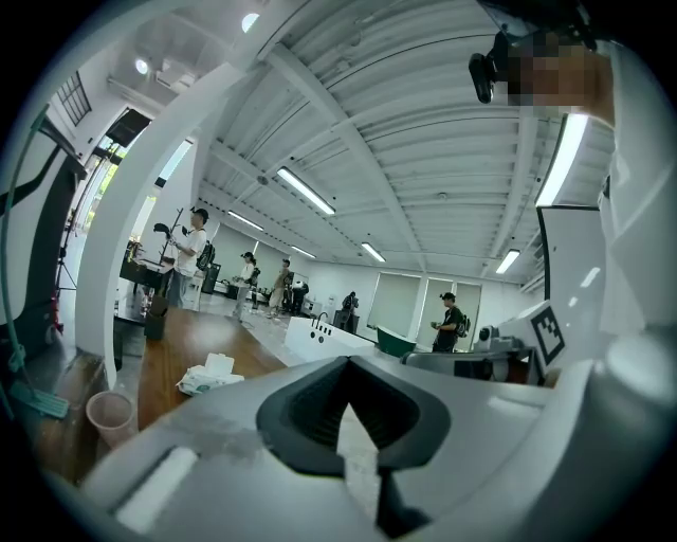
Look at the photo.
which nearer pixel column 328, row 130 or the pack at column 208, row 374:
pack at column 208, row 374
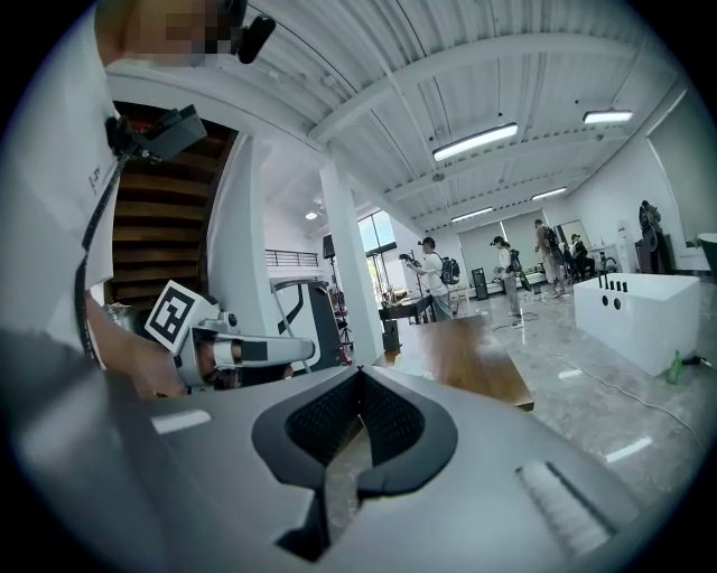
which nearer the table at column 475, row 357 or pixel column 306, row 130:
table at column 475, row 357
